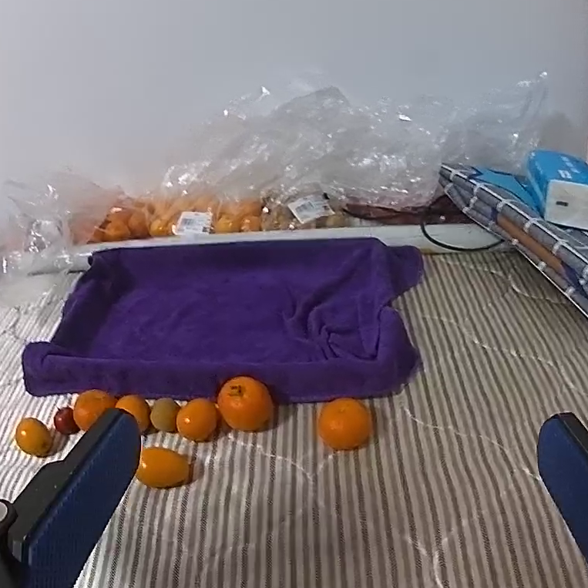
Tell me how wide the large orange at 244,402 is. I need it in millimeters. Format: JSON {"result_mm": 44}
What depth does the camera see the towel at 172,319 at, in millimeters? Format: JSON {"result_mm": 479}
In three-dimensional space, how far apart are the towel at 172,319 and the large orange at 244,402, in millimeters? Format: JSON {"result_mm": 177}
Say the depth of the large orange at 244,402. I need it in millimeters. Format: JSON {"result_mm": 345}
